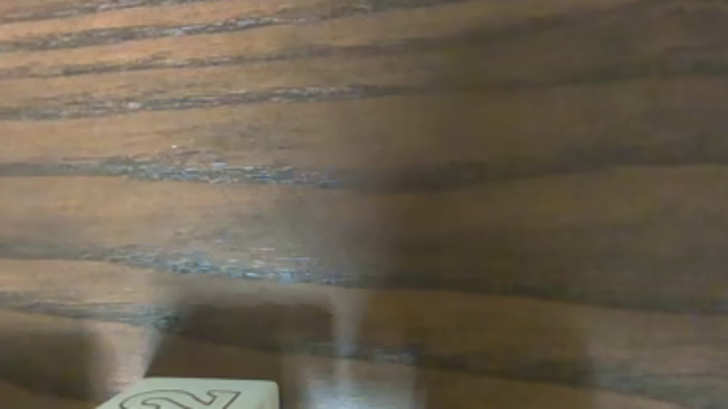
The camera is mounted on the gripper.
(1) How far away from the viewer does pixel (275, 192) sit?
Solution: About 119mm
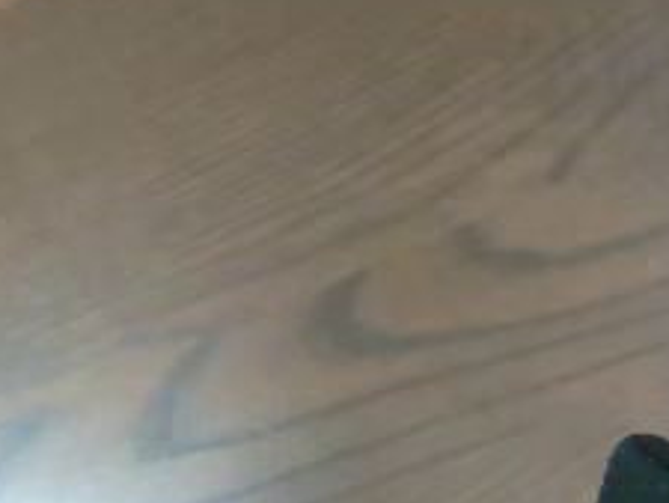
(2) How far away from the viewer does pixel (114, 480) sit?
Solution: About 445mm
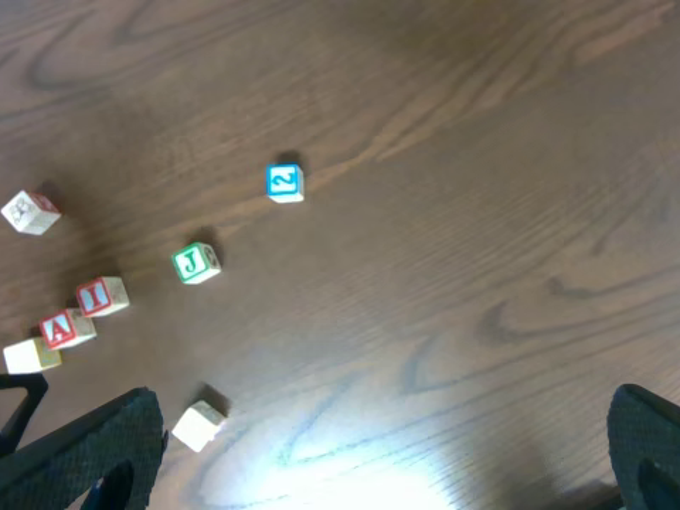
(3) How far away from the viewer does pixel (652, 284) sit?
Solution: About 420mm
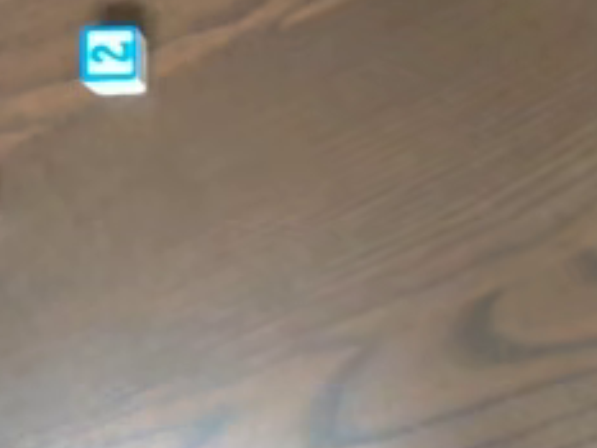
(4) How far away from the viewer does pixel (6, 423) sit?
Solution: About 452mm
